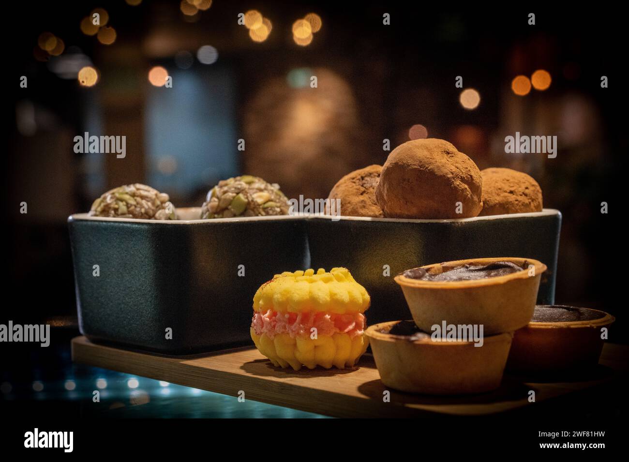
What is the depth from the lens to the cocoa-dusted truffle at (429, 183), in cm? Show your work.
Edge pixels: (375, 188), (482, 187)
Real size parallel to the image plane ~ 3.7 cm
Apparent size = sqrt((482 - 375)**2 + (188 - 187)**2) = 107 px
Focal length ~ 1270 px
Distance = focal length * real size / apparent size = 1270 * 3.7 / 107 = 43.9 cm
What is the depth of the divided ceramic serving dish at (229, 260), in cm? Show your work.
Edge pixels: (76, 288), (557, 260)
Real size parallel to the image plane ~ 17.5 cm
Apparent size = sqrt((557 - 76)**2 + (288 - 260)**2) = 482 px
Distance = focal length * real size / apparent size = 1270 * 17.5 / 482 = 46.1 cm
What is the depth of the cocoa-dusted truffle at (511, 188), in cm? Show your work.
Edge pixels: (481, 193), (542, 193)
Real size parallel to the image plane ~ 2.2 cm
Apparent size = 542 - 481 = 61 px
Distance = focal length * real size / apparent size = 1270 * 2.2 / 61 = 45.8 cm
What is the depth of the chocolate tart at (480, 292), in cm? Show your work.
Edge pixels: (394, 278), (541, 278)
Real size parallel to the image plane ~ 4.5 cm
Apparent size = 541 - 394 = 147 px
Distance = focal length * real size / apparent size = 1270 * 4.5 / 147 = 38.9 cm
